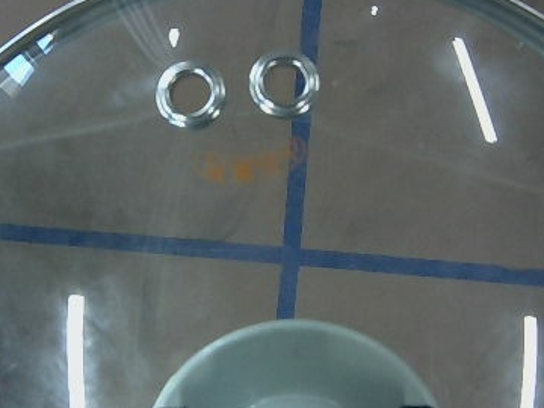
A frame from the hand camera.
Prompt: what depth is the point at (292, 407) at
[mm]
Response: 149 mm

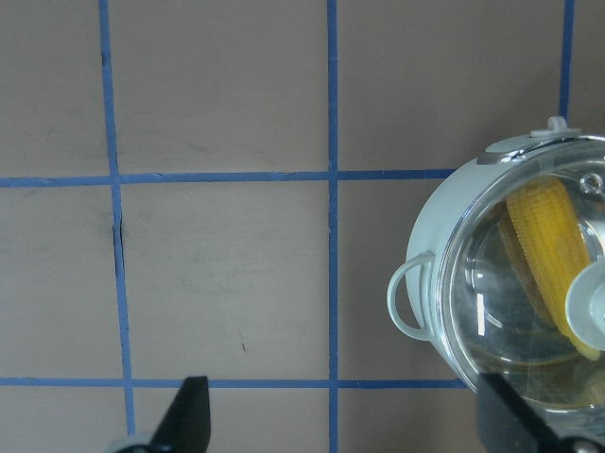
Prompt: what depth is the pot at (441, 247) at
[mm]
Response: 347 mm

